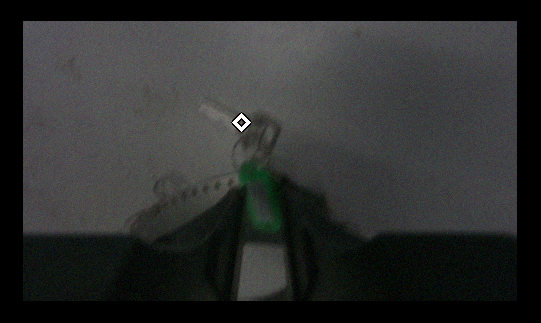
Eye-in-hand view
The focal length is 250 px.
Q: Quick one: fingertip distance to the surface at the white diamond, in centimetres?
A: 4.4 centimeters.
